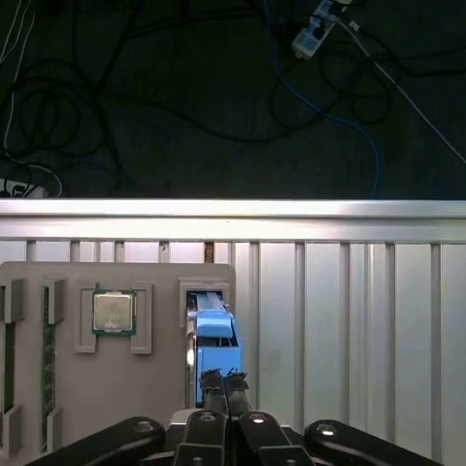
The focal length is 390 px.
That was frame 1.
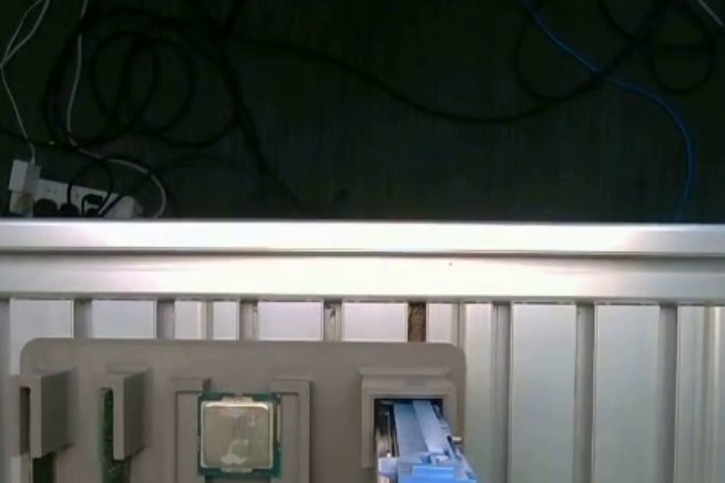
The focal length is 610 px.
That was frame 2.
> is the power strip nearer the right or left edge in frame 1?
right
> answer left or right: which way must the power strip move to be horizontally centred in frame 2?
right
